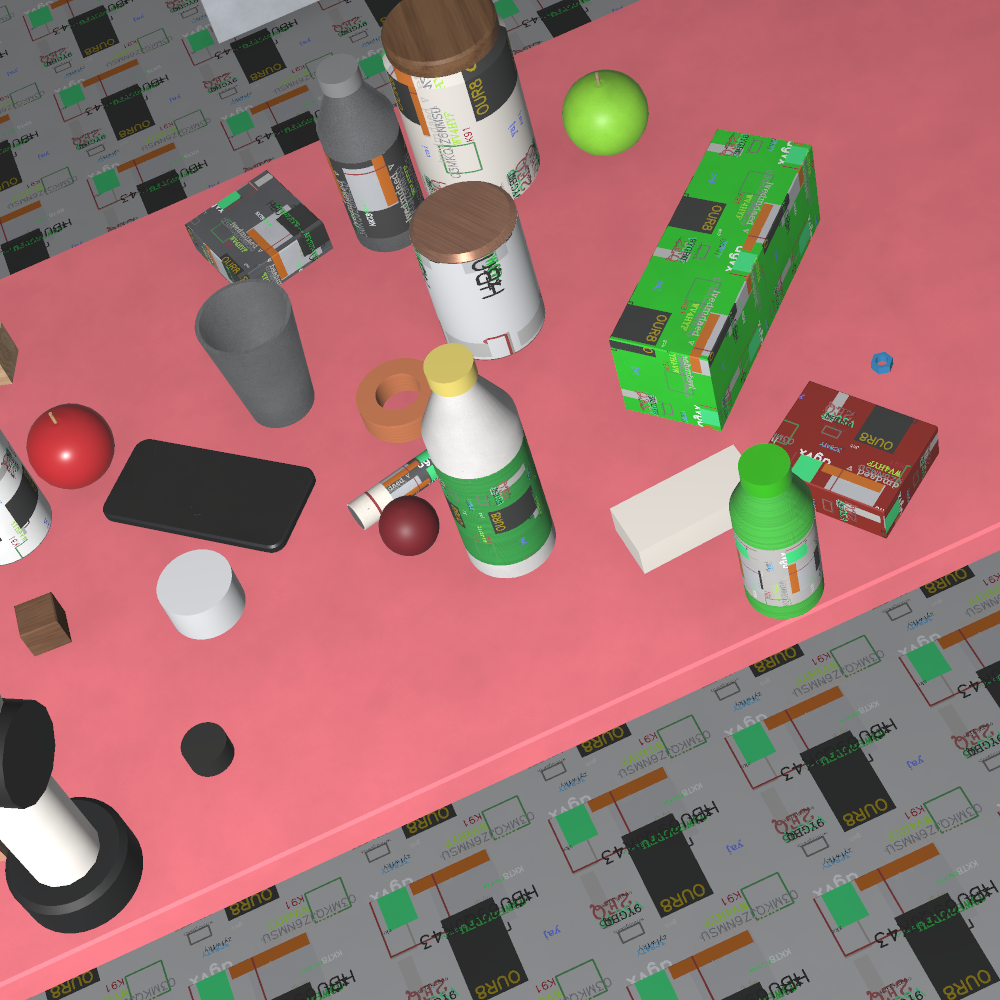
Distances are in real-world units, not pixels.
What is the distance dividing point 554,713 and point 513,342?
290 millimetres

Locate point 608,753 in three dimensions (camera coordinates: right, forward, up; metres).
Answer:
(0.109, 2.036, -0.255)

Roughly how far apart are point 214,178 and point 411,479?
1.402 meters

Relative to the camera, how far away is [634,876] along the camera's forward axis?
6.405 ft

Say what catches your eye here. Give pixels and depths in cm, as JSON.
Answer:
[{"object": "cap", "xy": [207, 749], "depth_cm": 125.7}, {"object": "cube", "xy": [42, 624], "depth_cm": 132.8}]

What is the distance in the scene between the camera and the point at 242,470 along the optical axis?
4.572 ft

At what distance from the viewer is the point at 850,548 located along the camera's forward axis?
49.84 inches

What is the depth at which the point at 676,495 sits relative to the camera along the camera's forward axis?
128.6cm

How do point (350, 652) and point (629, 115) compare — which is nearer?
point (350, 652)

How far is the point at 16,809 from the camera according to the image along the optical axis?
1.127 meters

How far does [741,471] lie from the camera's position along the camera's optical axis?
1.158 metres

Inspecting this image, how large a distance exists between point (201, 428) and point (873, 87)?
55.3cm

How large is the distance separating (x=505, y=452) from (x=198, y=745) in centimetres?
26.8

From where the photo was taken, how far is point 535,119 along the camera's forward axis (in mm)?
1548

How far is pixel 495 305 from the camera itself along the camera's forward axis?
1.367 meters

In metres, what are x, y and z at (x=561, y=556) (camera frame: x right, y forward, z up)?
(0.040, 1.307, -0.037)

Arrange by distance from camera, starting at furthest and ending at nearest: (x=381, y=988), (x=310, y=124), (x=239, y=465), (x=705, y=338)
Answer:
(x=310, y=124), (x=381, y=988), (x=239, y=465), (x=705, y=338)

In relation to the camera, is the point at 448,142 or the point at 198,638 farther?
the point at 448,142
